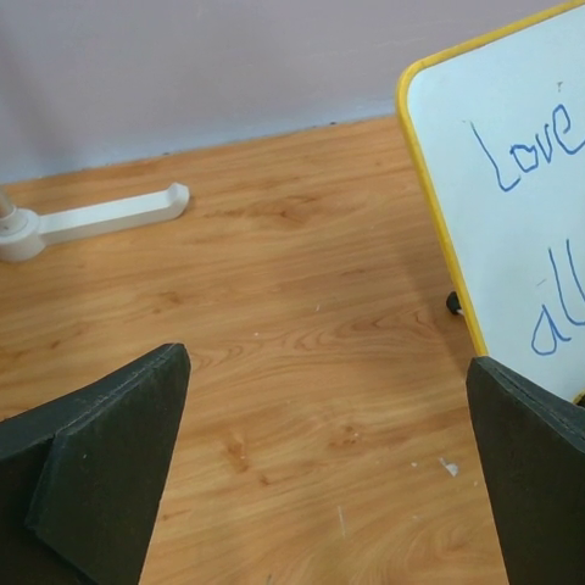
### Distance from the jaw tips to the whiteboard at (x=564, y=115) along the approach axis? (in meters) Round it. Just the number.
0.26

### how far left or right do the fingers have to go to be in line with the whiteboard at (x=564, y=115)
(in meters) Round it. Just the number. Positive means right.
0.16

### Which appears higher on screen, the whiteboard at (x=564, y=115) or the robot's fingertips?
the whiteboard at (x=564, y=115)

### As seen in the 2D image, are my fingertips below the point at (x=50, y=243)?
yes

